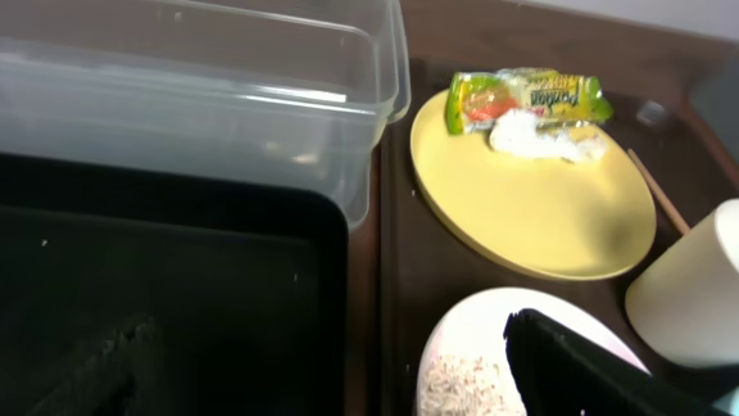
Prompt: Would you be wrong to say the white cup located at x=683, y=294 is in neither the centre nor the right of the picture?
Response: yes

Prompt: From the camera's view, which way, left or right, would the gripper need to slide to meet the white cup located at x=683, y=294?
Response: right

